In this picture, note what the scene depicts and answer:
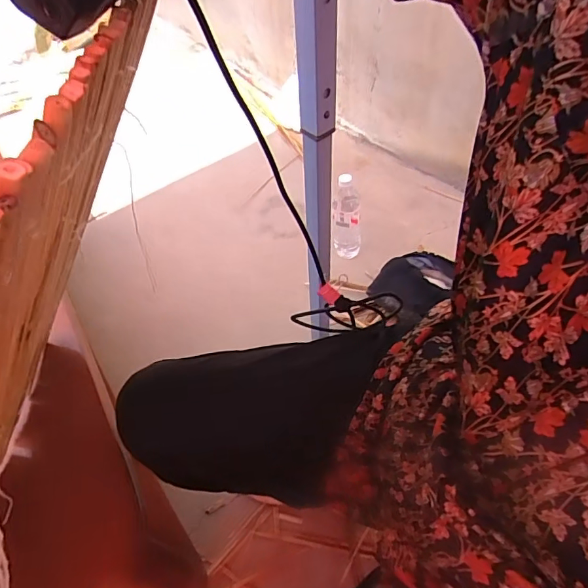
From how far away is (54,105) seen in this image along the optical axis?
6.33 inches

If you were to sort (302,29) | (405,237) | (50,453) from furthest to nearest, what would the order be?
(405,237) → (50,453) → (302,29)

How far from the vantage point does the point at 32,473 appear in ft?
1.725

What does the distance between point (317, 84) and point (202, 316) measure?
768mm

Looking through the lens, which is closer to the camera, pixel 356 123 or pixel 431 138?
pixel 431 138

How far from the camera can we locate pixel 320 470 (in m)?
0.572

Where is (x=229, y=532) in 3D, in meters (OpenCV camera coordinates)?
(-0.111, 0.409, 0.794)

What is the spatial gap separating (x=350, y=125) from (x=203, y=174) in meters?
0.538

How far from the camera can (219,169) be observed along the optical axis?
1548 millimetres

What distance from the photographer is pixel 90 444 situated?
0.588 meters

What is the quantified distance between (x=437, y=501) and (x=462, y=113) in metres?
1.101

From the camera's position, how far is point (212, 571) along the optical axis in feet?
2.492

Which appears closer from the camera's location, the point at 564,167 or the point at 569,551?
the point at 564,167

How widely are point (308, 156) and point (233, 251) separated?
72.6cm

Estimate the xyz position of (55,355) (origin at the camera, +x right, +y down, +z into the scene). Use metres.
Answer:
(-0.317, 0.081, 0.614)

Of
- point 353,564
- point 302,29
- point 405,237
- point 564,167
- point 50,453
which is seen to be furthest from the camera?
point 405,237

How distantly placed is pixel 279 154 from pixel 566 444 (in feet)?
4.807

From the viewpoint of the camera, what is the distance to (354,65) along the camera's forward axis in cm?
144.2

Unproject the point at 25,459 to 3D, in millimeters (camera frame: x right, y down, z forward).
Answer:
(-309, 191, 530)

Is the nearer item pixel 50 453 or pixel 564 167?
pixel 564 167

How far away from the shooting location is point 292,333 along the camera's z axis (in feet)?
3.737

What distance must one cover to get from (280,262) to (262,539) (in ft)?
2.168

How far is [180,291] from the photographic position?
3.877 feet
